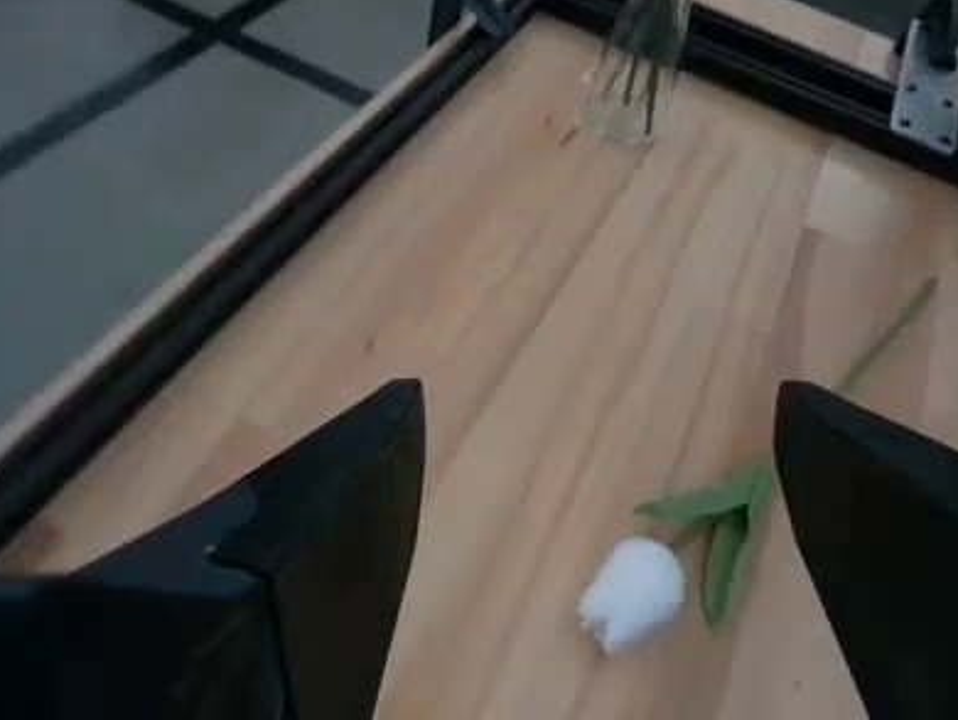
The lateral shift required before the jaws line up with the vase at (630, 79) is 5 cm to the right.
To line up with the white tulip at (630, 600), the gripper must shift right.
Depth-wise, along the approach, the vase at (630, 79) lies in front of the fingers by 44 cm.
Only counting the approach direction, the white tulip at (630, 600) is forward of the fingertip plane by 15 cm.
To line up on the white tulip at (630, 600), the camera view shows the gripper should go down.
